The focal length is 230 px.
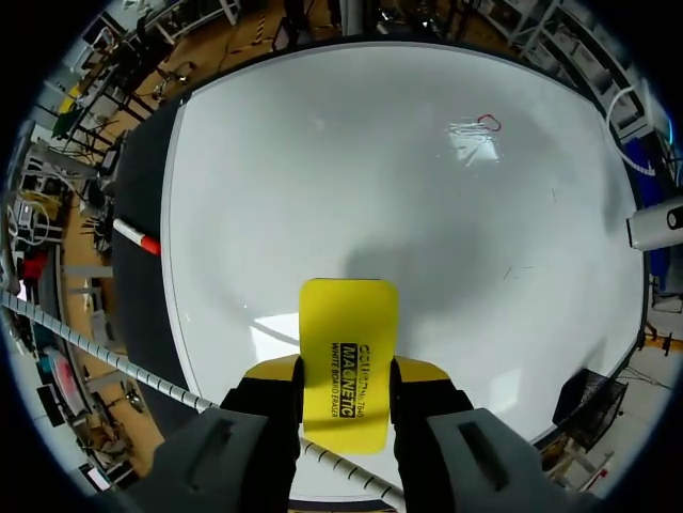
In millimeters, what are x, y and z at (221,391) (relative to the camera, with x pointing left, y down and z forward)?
(131, 136, 180)

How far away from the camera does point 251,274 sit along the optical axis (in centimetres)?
18.3

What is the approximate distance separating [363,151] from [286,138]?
0.247ft

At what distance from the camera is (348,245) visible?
17.9 centimetres

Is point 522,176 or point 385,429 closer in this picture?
point 385,429

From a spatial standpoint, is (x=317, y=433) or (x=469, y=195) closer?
(x=317, y=433)

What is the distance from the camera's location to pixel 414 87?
0.18m

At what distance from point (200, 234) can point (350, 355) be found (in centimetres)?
18.5

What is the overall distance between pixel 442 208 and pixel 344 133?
11.2 cm

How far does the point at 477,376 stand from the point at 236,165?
31.1cm

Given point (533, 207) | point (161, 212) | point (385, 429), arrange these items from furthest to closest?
point (161, 212) > point (533, 207) > point (385, 429)

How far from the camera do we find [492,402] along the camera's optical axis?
0.538ft

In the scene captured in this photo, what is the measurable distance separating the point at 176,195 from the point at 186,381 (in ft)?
0.70

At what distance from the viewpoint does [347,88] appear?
187 millimetres

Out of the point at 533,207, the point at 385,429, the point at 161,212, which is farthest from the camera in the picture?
the point at 161,212

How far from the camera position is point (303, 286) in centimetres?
10.6

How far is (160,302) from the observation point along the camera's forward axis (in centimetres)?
19.0

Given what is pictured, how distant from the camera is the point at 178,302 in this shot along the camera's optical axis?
7.34 inches

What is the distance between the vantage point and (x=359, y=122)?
7.25 inches

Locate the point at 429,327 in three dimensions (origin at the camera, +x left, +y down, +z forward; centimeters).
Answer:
(-6.9, 5.5, 17.3)

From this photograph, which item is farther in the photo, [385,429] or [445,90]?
[445,90]

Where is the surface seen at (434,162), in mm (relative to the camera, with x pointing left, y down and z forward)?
(-79, -89, 179)

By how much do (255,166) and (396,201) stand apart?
0.440 ft
